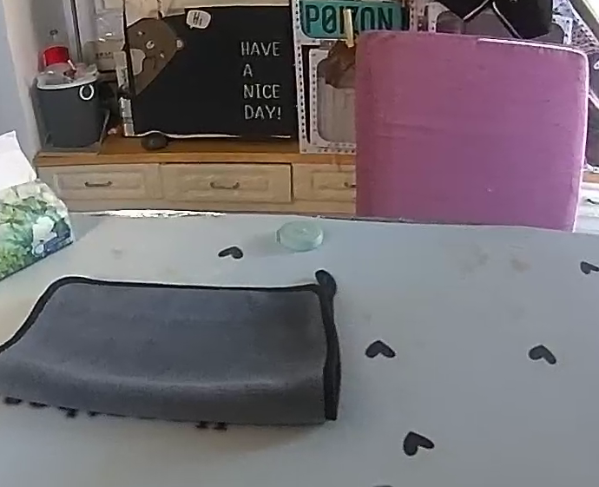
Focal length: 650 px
Q: the depth at pixel (200,145)? Use meters.
A: About 2.33 m.
Q: the depth at pixel (406,230)? Use meters.
A: About 0.76 m.
Q: the depth at pixel (275,51)? Use meters.
A: About 2.15 m.
Q: the depth at pixel (257,173)? Use meters.
A: About 2.29 m.
Q: the depth at pixel (546,61)? Use meters.
A: About 1.85 m.
Q: the depth at pixel (80,27)? Use meters.
A: About 2.47 m.
Q: Would pixel (174,350) be more than 0.26 m from the camera in this shot? Yes or no?
A: Yes.
